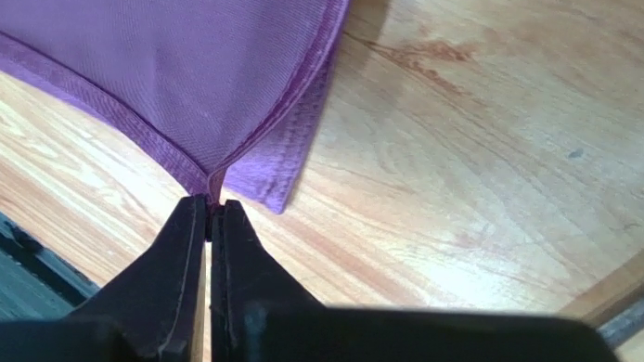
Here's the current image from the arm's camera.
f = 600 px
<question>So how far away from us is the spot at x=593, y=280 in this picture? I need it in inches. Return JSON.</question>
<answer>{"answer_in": 6.2}</answer>
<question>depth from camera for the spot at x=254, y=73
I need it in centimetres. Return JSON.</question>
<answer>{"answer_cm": 16.5}</answer>
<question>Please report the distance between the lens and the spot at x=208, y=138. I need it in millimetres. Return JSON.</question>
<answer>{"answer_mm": 187}</answer>
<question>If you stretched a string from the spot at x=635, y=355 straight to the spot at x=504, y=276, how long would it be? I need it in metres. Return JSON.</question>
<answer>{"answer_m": 0.034}</answer>
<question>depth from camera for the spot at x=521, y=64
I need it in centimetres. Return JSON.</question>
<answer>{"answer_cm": 13.1}</answer>
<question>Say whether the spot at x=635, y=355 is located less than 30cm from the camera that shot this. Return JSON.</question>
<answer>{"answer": true}</answer>
